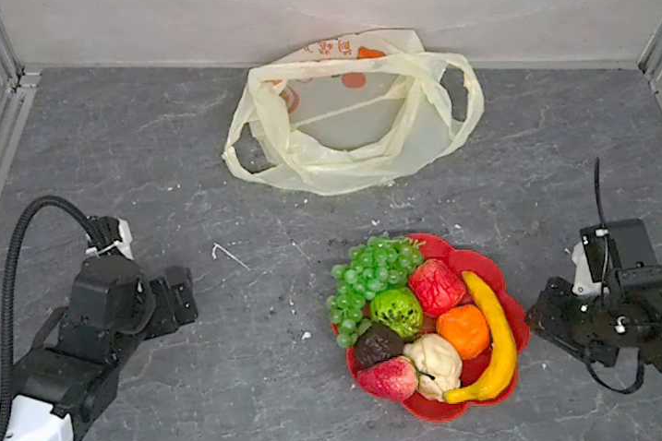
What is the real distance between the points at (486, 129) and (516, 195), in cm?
13.3
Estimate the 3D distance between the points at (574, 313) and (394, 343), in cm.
22.1
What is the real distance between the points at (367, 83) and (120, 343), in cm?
67.5
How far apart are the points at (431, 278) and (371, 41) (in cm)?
43.6
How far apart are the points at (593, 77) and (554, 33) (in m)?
0.110
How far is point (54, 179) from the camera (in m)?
1.080
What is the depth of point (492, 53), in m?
1.260
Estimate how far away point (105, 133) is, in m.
1.142
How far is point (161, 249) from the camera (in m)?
0.994
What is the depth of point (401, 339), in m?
0.865
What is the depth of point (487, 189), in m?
1.066
